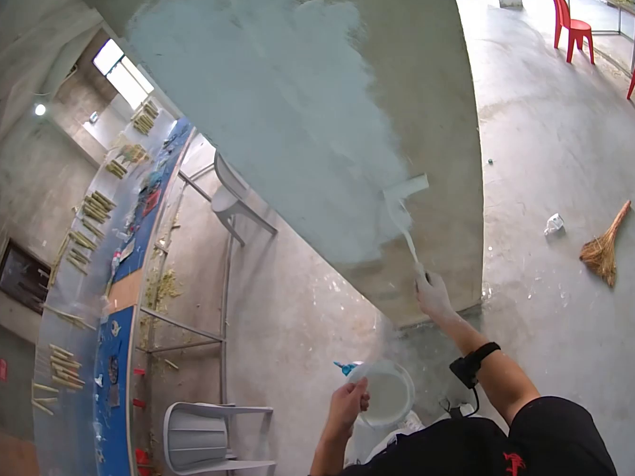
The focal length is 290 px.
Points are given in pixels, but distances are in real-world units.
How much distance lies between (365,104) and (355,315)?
4.722 ft

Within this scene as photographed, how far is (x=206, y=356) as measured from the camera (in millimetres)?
2047

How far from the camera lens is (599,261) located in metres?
1.057

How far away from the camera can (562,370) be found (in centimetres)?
95.9

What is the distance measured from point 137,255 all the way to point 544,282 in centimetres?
253.1

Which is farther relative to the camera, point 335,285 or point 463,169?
point 335,285

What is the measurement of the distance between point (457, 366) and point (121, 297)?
6.142 feet

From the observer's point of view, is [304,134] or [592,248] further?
[592,248]

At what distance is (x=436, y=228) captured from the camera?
770 millimetres

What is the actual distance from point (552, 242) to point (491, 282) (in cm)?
46.5

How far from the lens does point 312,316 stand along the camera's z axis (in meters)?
1.821

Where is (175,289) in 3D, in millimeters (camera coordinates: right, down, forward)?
(-1466, 520, 2683)

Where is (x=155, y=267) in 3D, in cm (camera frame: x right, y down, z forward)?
(-193.7, 34.4, 305.0)

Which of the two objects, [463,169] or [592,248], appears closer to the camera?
[463,169]

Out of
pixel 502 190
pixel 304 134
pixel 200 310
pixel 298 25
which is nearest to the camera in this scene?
pixel 298 25

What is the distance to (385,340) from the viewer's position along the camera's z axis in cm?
155.1

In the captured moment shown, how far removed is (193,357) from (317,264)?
1.320 m

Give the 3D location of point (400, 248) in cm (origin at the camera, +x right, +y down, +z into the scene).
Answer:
(24.6, 3.3, 84.5)

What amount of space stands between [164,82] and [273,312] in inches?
69.01

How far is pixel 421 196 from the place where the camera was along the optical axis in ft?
2.156

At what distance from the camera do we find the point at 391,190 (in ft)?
2.051

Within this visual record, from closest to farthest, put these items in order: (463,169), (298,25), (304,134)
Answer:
(298,25)
(304,134)
(463,169)

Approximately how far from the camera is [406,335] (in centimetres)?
150.0
